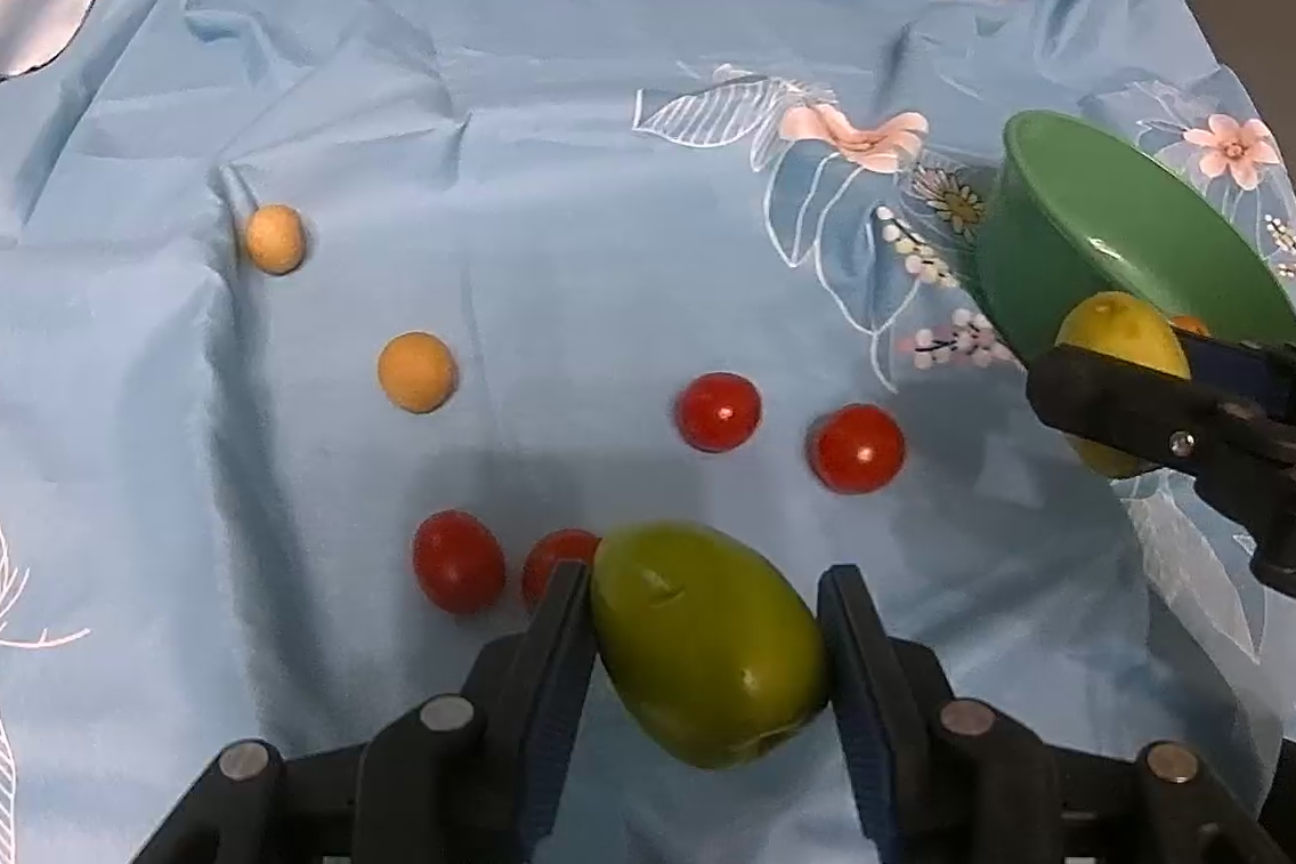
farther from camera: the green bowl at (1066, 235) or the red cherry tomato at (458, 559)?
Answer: The green bowl, it's more distant.
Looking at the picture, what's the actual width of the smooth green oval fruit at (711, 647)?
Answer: 0.032 metres
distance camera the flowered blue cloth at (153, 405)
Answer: I'd estimate 0.169 metres.
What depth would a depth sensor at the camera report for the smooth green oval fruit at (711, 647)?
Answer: Approximately 0.094 metres.
